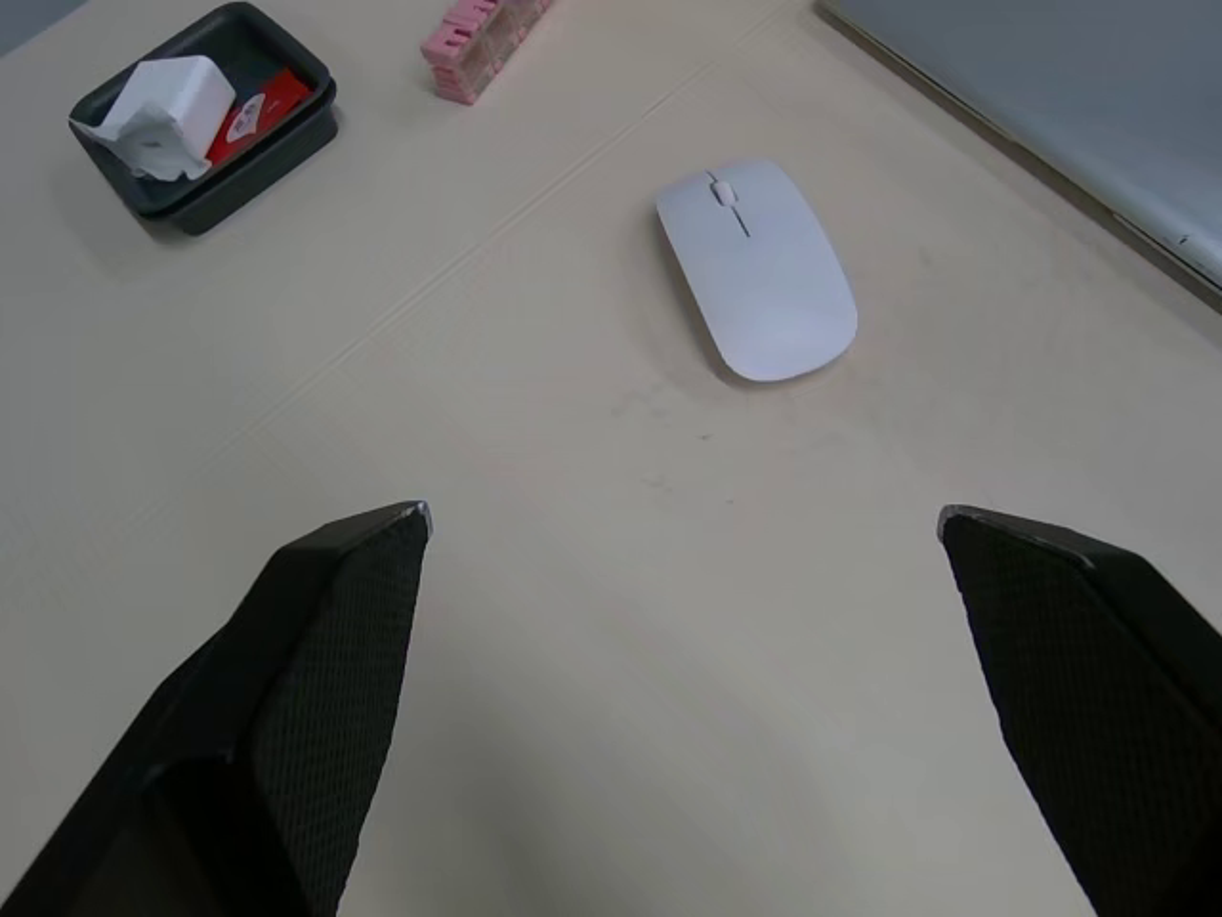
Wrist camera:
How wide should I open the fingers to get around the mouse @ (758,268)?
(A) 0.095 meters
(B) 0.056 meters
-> (B) 0.056 meters
